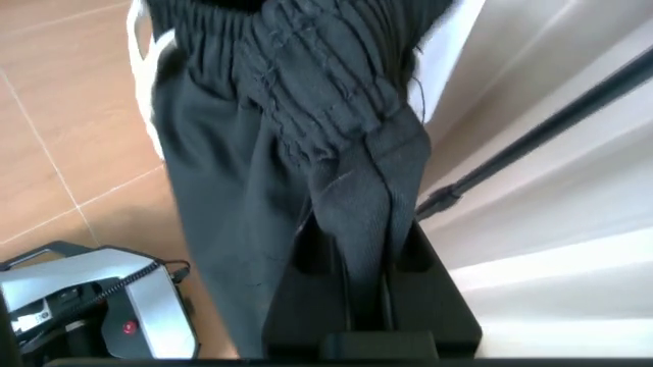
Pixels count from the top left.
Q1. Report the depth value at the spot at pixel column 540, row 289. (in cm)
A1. 72.7 centimetres

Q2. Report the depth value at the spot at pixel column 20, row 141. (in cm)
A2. 114.9 centimetres

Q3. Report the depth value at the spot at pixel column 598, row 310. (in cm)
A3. 62.1 centimetres

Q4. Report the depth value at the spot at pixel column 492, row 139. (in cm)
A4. 67.6 centimetres

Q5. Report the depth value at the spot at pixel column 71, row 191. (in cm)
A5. 113.0 centimetres

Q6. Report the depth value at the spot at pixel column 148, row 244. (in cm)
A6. 112.5 centimetres

